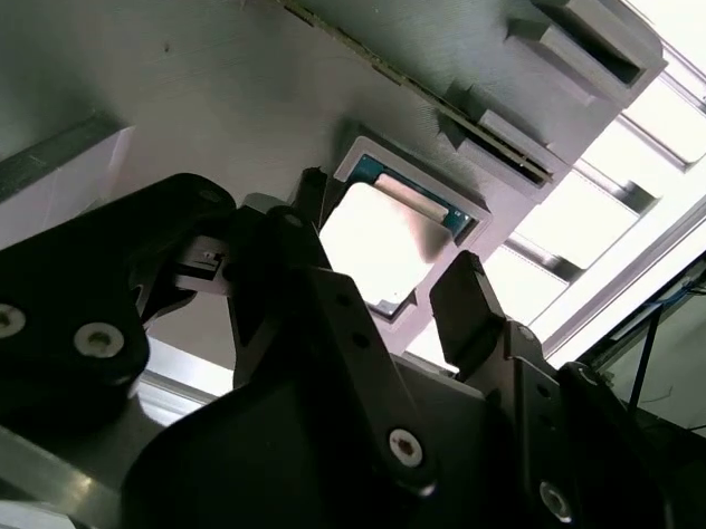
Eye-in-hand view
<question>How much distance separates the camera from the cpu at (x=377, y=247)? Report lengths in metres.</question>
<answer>0.164 metres.</answer>
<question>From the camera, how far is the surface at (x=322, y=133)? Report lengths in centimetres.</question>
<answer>15.3 centimetres.</answer>
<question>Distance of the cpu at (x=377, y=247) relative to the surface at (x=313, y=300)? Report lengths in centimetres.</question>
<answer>8.1 centimetres.</answer>
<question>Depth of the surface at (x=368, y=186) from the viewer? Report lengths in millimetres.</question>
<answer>151 millimetres.</answer>
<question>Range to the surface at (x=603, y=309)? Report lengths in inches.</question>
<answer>8.1 inches.</answer>
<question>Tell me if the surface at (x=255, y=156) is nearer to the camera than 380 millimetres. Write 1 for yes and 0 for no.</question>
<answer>1</answer>
